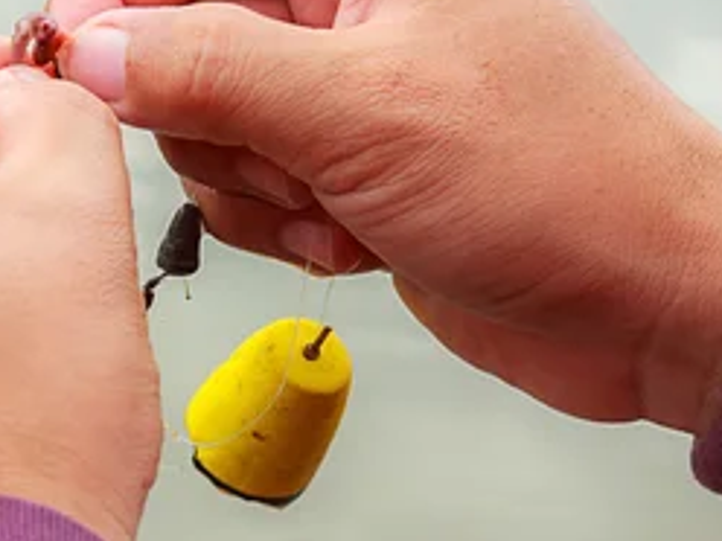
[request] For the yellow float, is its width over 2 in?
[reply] no
